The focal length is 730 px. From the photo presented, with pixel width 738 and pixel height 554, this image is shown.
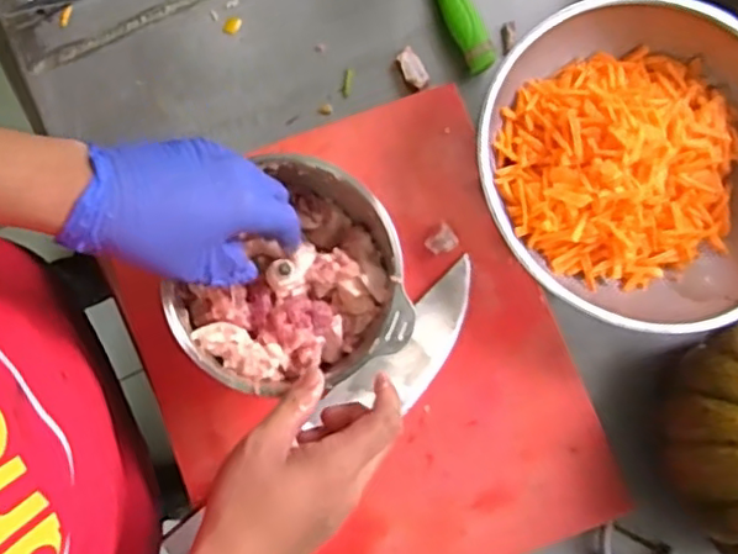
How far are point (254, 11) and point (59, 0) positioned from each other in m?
0.19

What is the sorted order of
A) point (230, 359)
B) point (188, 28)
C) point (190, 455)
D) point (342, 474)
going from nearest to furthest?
1. point (342, 474)
2. point (230, 359)
3. point (190, 455)
4. point (188, 28)

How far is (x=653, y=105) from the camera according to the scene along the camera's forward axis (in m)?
0.65

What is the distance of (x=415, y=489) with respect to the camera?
0.62 m

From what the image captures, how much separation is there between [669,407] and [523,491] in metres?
0.13

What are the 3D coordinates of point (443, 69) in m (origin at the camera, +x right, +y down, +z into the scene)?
(0.069, -0.197, 0.688)

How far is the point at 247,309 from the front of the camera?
547mm

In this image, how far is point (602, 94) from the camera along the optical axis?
2.119 ft

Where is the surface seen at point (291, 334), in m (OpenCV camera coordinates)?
(-0.058, 0.042, 0.536)

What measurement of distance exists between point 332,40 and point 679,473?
46.3cm

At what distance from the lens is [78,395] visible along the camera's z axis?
461 mm

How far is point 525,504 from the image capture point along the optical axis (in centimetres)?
63.1

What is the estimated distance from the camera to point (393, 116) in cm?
64.9

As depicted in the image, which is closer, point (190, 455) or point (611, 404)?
point (190, 455)

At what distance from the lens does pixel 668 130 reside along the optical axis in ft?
2.10

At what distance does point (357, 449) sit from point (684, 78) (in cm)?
44.9

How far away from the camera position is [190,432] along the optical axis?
0.60 meters

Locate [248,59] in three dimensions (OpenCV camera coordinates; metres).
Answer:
(-0.116, -0.209, 0.673)

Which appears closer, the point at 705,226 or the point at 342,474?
the point at 342,474

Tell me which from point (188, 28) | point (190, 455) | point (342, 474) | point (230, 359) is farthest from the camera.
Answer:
point (188, 28)

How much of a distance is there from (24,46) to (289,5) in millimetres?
257

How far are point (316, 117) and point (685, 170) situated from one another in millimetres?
319
